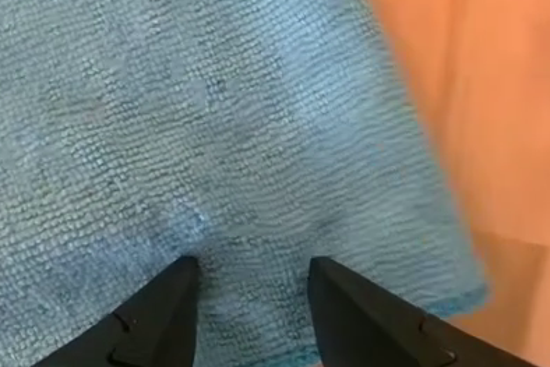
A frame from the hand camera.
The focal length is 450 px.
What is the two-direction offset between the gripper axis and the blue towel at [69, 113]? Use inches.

left 1.9 / up 1.5

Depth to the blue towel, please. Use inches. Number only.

4.4

